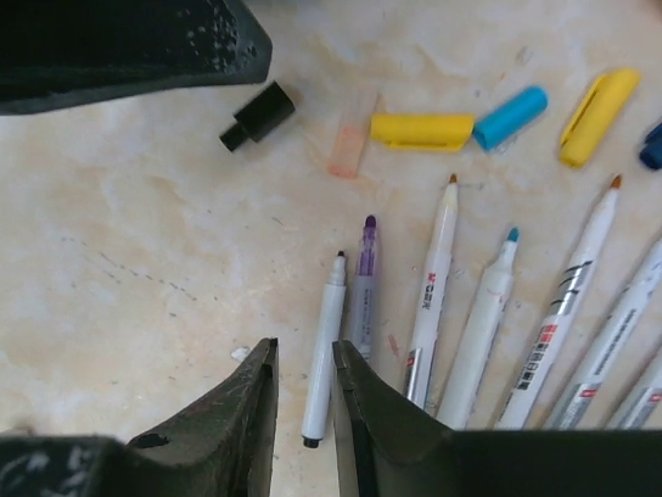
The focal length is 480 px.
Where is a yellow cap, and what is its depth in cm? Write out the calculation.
Location: (612, 90)
Edges: (564, 162), (625, 68)
Apparent size = sqrt((625 - 564)^2 + (162 - 68)^2) = 112 px
Real size: about 4.3 cm
Depth = focal length * real size / apparent size = 480 * 4.3 / 112 = 18.4 cm
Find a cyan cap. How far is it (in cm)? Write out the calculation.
Location: (517, 112)
Edges: (477, 141), (544, 93)
Apparent size = sqrt((544 - 477)^2 + (141 - 93)^2) = 82 px
Real size: about 3.2 cm
Depth = focal length * real size / apparent size = 480 * 3.2 / 82 = 18.7 cm
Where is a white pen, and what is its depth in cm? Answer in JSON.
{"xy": [615, 334], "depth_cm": 19.3}
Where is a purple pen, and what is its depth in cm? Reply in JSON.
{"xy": [363, 291], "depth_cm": 19.8}
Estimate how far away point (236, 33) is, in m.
0.125
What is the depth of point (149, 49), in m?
0.115
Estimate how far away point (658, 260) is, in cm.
19.3
